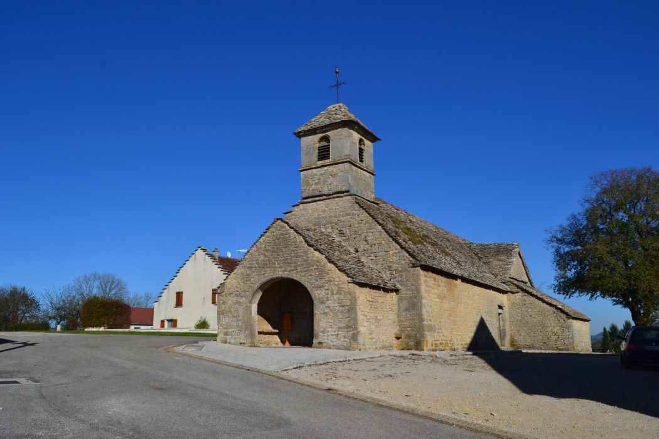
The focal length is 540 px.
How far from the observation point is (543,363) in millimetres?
17188

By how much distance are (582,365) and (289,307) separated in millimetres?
11543

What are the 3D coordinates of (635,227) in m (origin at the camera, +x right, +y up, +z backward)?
(16.76, -0.43, -29.34)

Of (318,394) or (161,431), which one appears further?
(318,394)

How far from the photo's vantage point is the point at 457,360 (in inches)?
674

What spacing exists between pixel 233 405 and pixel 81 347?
11.7 metres

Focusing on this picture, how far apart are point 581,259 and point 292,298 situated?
1841cm

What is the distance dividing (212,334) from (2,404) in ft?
79.7

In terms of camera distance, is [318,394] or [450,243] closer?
[318,394]

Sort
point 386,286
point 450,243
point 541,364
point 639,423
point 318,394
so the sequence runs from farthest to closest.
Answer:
point 450,243
point 386,286
point 541,364
point 318,394
point 639,423

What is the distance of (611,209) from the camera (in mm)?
30359

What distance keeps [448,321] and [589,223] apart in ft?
47.1

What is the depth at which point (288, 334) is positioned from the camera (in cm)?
2284

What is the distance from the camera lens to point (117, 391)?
9078 mm

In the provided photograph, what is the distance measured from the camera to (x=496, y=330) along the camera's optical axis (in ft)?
89.3

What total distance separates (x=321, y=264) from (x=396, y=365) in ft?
18.7

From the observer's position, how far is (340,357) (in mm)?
15188

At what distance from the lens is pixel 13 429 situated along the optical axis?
21.1ft

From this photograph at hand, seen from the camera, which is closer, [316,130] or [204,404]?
[204,404]

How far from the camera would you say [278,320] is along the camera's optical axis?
898 inches

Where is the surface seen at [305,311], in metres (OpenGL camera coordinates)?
(-1.00, -3.89, -22.69)

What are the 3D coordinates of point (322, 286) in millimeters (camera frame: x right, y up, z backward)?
(-236, -2391, -19156)

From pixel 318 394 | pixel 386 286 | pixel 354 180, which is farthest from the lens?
pixel 354 180
